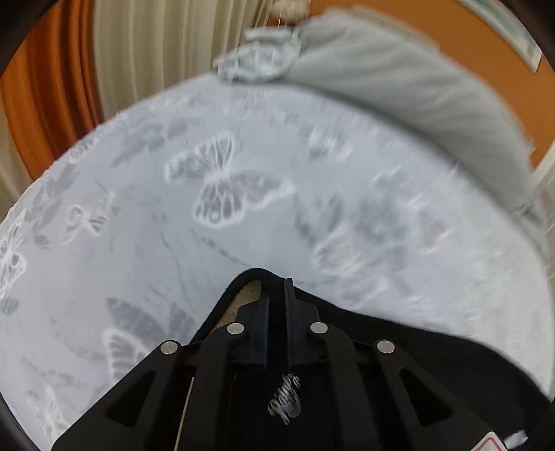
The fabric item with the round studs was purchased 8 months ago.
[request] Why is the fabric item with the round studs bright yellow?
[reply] The fabric item with the round studs is black, not bright yellow.
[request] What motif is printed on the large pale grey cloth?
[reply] Butterflies
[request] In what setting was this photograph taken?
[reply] On a bed
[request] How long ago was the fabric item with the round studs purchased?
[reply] 8 months ago
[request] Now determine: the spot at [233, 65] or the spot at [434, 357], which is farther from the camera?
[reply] The spot at [233, 65], it's more distant.
